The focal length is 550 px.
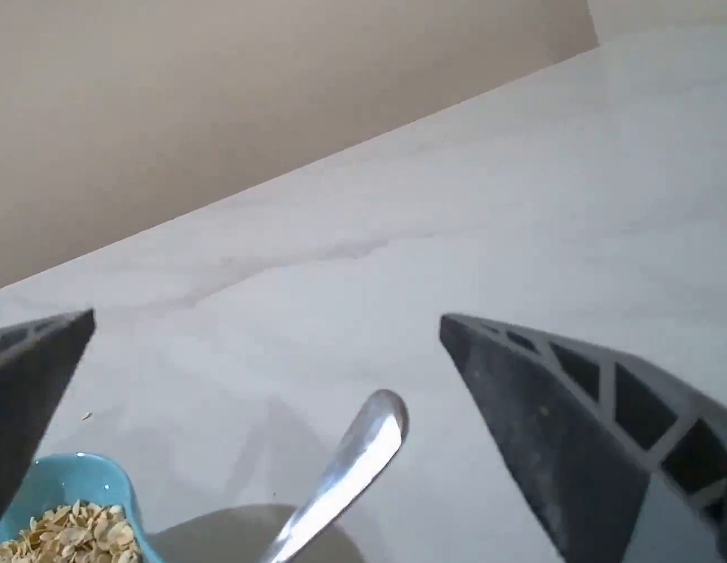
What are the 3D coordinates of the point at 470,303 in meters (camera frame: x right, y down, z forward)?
(0.064, 0.014, 0.335)

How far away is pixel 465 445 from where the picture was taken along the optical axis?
0.243 metres

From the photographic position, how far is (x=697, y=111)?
0.472 meters

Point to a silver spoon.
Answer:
(310,517)

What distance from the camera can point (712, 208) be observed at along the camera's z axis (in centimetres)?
33.3

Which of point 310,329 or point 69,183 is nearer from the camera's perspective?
point 310,329

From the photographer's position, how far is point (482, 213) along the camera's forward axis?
1.445 feet

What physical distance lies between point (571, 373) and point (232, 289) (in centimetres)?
40.0

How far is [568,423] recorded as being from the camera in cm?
8.2

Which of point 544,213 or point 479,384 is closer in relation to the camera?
point 479,384

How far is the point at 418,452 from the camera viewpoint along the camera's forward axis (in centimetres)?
24.8

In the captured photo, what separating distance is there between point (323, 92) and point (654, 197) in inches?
25.19

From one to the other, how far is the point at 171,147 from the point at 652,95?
693mm

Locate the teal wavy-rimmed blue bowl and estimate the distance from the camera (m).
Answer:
[69, 481], 0.224 m

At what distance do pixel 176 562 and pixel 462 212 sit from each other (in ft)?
1.077

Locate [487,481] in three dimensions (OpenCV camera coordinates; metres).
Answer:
(0.048, 0.077, 0.223)

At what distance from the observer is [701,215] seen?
1.089 ft

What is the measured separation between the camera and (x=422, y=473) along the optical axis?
0.236 m
